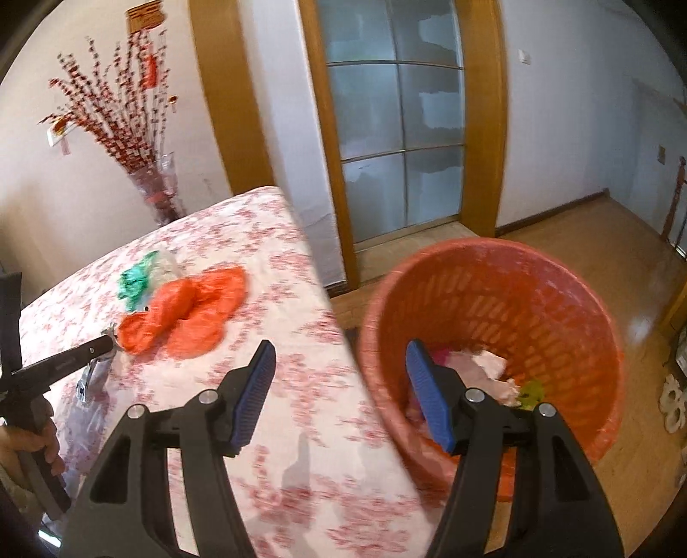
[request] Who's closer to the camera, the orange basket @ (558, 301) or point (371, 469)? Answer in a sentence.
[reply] It's point (371, 469).
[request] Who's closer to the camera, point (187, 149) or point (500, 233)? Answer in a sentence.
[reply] It's point (187, 149).
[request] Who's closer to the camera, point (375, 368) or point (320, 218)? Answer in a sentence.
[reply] It's point (375, 368).
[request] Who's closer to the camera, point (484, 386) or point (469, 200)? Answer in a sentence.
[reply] It's point (484, 386).
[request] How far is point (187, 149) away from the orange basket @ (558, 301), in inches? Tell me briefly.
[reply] Estimated: 39.9 in.
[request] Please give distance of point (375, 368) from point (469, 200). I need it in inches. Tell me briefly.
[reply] Just about 65.7 in.
